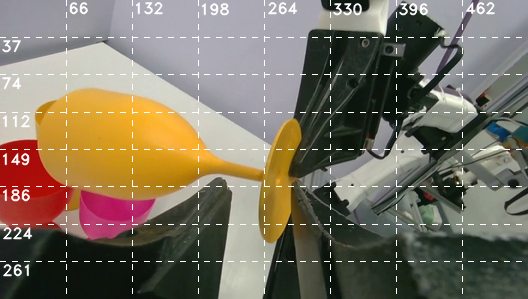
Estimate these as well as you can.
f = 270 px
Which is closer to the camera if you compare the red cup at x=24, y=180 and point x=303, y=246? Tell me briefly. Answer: Point x=303, y=246 is closest.
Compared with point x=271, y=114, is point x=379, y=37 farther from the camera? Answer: No.
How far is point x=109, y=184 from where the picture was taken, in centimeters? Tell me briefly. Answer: Depth: 17.9 cm.
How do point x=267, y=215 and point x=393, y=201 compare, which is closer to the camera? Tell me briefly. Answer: Point x=267, y=215, it seems.
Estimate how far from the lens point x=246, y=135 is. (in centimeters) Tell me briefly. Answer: Point x=246, y=135 sits about 84.1 cm away.
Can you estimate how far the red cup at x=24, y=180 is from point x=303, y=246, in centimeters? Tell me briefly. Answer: I'd say 38.9 cm.
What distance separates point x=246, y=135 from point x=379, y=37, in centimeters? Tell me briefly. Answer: roughly 65.9 cm
